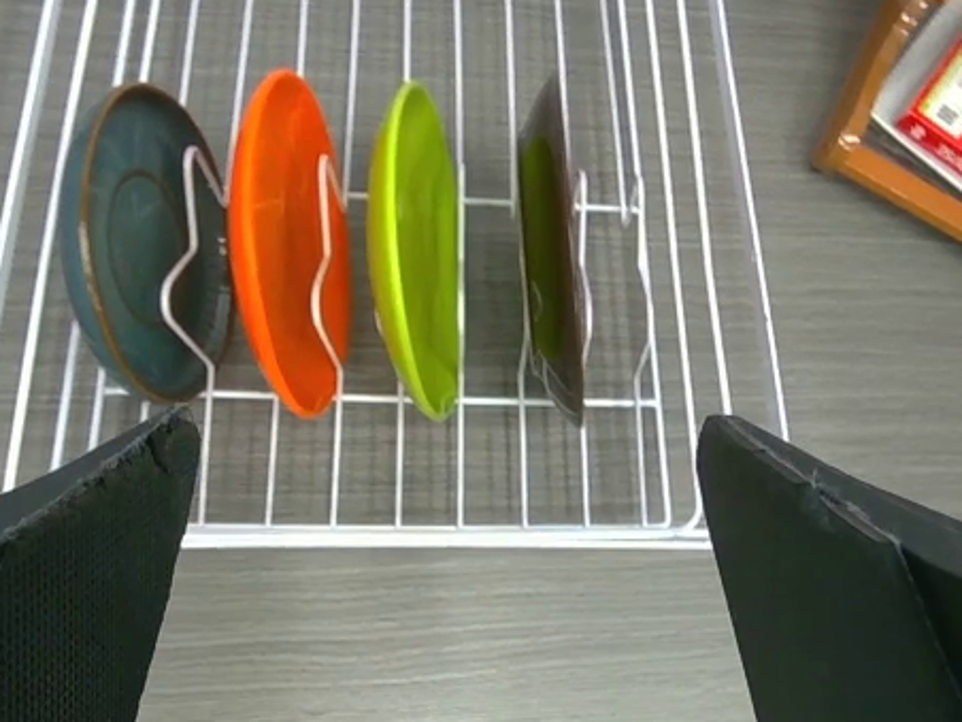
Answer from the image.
In an upside-down mirrored copy of this picture, flipped only top to bottom, which half holds the orange plate seen at column 282, row 177: left or right? left
Would the dark teal plate seen at column 124, row 214 be cut away before the middle if you cropped the photo bit by bit from its right side? no
